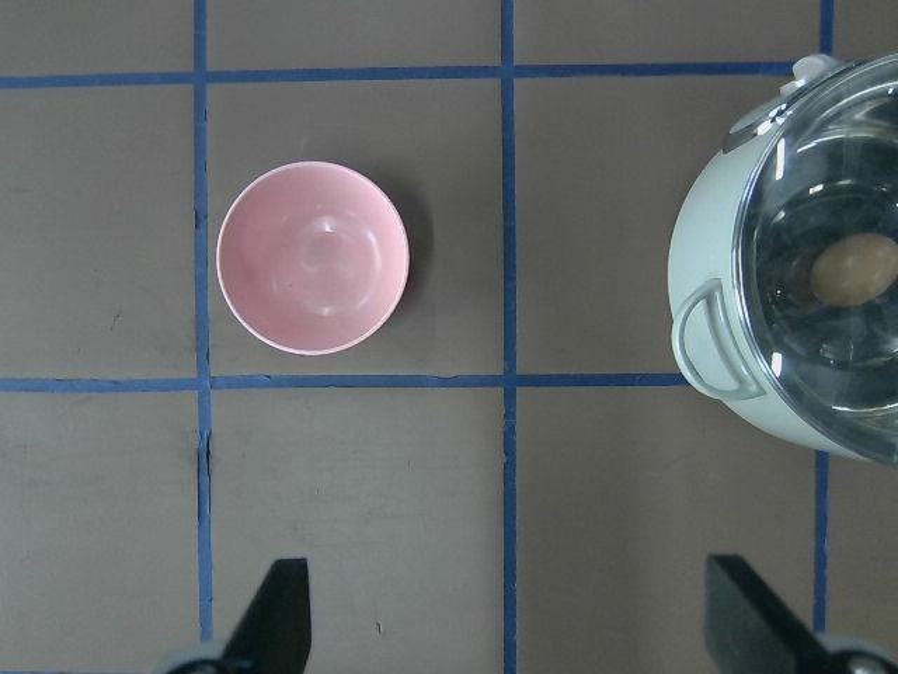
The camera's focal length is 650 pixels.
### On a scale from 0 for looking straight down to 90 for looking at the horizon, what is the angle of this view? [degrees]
2°

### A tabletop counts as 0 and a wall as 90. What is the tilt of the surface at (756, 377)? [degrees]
72°

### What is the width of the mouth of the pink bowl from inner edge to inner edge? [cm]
12.6 cm

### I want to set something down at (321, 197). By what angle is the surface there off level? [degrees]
57°

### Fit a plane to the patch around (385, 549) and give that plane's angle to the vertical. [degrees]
90°

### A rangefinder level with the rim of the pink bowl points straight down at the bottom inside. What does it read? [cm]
4.8 cm

